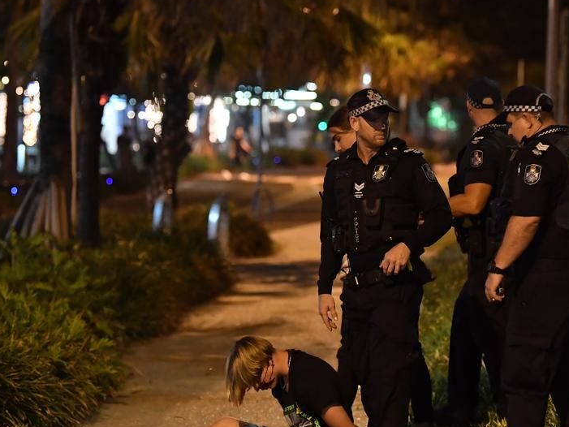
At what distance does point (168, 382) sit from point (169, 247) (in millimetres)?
4839

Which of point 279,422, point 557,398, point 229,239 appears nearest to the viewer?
point 557,398

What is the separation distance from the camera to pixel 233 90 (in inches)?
1022

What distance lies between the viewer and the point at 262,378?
6348 mm

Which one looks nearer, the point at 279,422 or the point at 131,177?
the point at 279,422

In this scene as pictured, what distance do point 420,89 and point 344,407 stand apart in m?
41.4

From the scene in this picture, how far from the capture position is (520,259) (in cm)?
596

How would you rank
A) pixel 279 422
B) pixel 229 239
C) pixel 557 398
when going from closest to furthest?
pixel 557 398 → pixel 279 422 → pixel 229 239

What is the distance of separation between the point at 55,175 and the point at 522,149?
752cm

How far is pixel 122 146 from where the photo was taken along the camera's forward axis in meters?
36.8

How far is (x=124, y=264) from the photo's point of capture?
12329 mm

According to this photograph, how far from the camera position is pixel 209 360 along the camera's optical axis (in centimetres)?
1037

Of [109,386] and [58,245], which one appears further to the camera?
[58,245]

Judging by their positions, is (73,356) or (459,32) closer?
(73,356)

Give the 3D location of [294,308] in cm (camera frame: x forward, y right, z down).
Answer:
(1331, 10, 94)

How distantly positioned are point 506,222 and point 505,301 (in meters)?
0.52

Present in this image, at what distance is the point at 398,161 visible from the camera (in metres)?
6.16

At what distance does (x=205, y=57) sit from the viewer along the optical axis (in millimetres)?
17850

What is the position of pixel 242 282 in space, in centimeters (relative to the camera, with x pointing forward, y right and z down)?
(1560, -49, 80)

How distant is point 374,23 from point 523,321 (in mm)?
17973

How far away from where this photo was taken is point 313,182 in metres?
39.3

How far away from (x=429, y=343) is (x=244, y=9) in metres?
8.00

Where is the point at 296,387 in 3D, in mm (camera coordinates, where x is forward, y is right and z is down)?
(6369, 57, 820)
